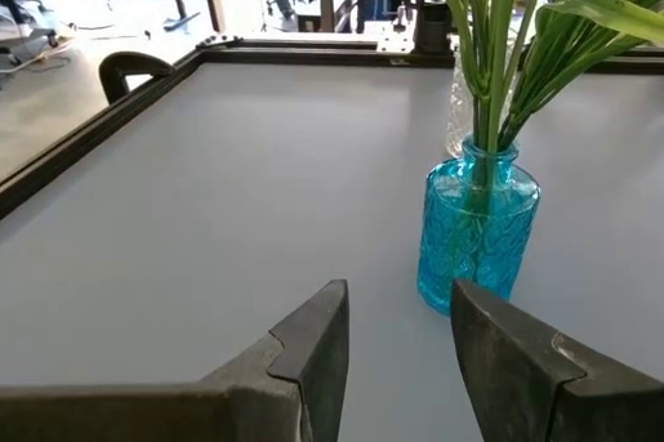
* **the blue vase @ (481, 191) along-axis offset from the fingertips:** 12.3cm
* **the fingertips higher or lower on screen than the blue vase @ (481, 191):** Lower
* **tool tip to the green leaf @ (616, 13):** 9.4cm
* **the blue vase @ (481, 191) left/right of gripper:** Right
